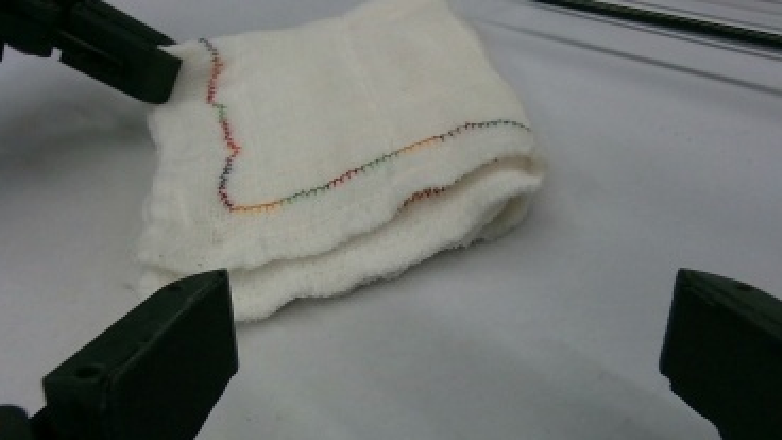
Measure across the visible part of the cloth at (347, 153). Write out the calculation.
Real size ≈ 14.1 cm
Endpoints: (152, 195), (526, 115)
Apparent size = √((526 − 152)² + (195 − 115)²) = 382 px
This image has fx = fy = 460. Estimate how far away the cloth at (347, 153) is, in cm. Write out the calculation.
Depth = focal length × real size / apparent size = 460 × 14.1 / 382 = 17.0 cm
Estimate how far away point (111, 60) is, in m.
0.185
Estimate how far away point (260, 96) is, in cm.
19.2
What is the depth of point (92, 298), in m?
0.169
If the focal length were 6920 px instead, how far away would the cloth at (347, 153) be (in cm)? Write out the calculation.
Depth = focal length × real size / apparent size = 6920 × 14.1 / 382 = 255.4 cm
